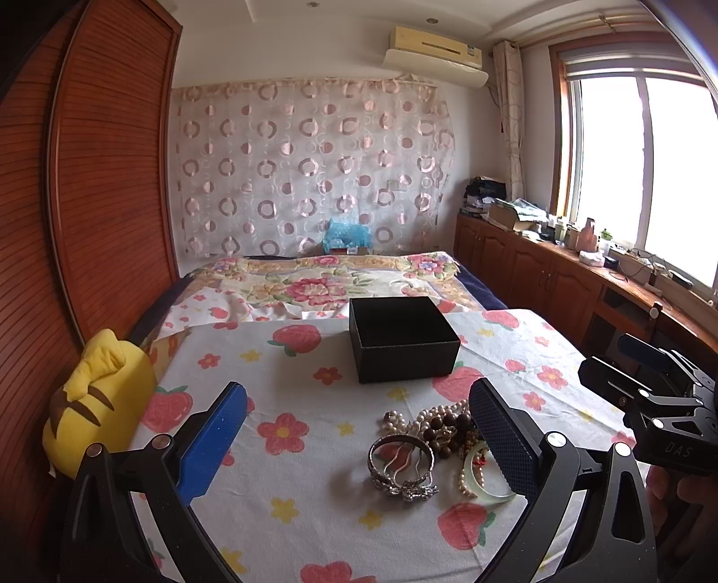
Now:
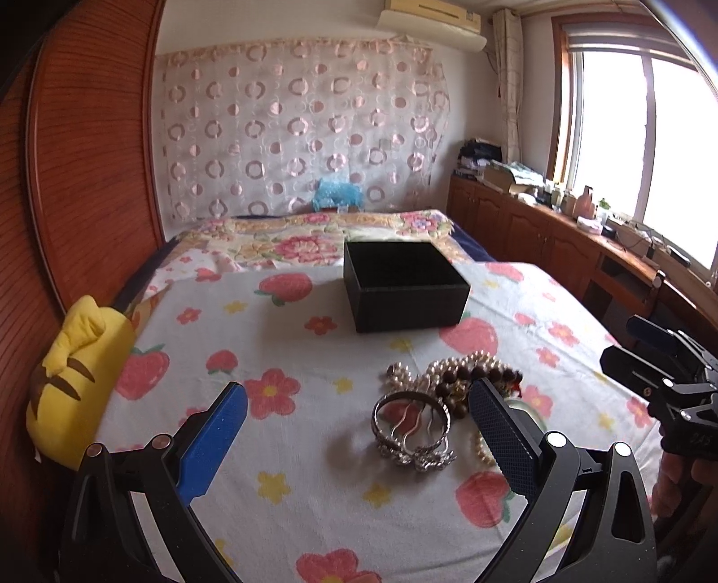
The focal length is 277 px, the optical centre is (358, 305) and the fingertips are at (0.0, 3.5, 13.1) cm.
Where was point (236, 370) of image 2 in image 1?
[253, 412]
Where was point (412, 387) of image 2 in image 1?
[404, 431]
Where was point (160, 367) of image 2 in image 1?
[184, 407]
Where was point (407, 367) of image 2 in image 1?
[401, 414]
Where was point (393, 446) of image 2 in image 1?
[385, 480]
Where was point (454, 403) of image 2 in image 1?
[439, 446]
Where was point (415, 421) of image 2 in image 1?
[405, 460]
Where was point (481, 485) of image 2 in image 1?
[461, 514]
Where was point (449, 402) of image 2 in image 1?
[435, 445]
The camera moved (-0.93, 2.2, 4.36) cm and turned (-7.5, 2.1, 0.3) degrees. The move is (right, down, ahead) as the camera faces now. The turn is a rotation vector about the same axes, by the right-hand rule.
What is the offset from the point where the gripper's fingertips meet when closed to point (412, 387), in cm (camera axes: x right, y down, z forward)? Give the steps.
Same point in image 1: (404, 431)
Lens distortion: too large to triangulate
Estimated depth ≈ 23.8 cm
Right of the camera ≈ 4.9 cm
Down from the camera ≈ 7.4 cm
From the fingertips = (right, down, depth) - fingertips = (4.9, 7.4, 23.8) - (0.0, 3.5, 13.1) = (4.9, 3.9, 10.7) cm
Between the fingers? no
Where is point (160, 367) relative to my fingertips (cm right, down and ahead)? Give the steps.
Same point in image 1: (184, 407)
Lens distortion: too large to triangulate
Estimated depth ≈ 23.6 cm
Right of the camera ≈ -21.3 cm
Down from the camera ≈ 6.8 cm
From the fingertips = (right, down, depth) - fingertips = (-21.3, 6.8, 23.6) - (0.0, 3.5, 13.1) = (-21.3, 3.3, 10.5) cm
Between the fingers? no
